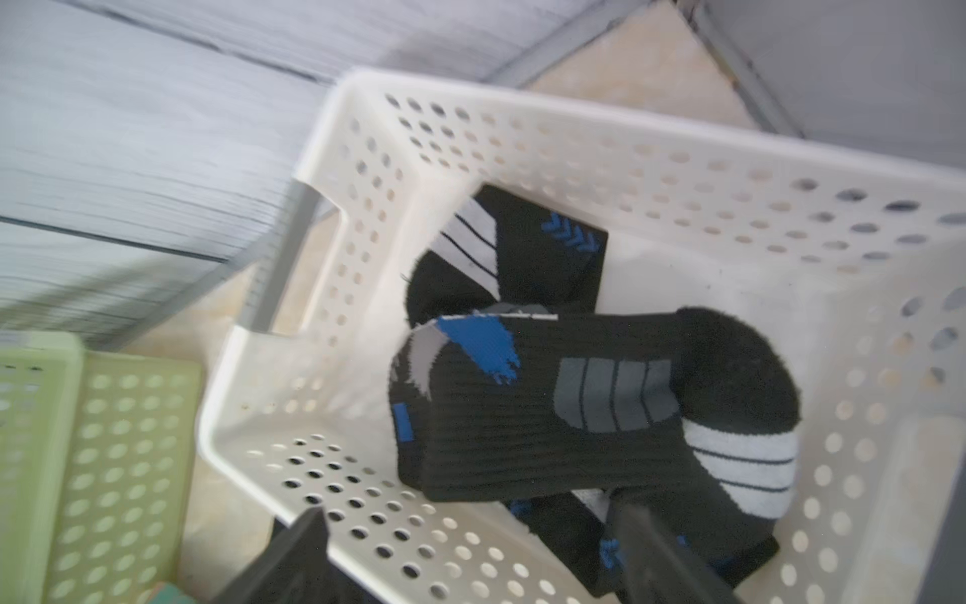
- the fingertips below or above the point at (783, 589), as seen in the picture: Above.
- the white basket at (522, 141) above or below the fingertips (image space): Above.
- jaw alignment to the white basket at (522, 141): Right: 2.2 cm, up: 8.7 cm.
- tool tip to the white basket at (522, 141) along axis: 12.8 cm.
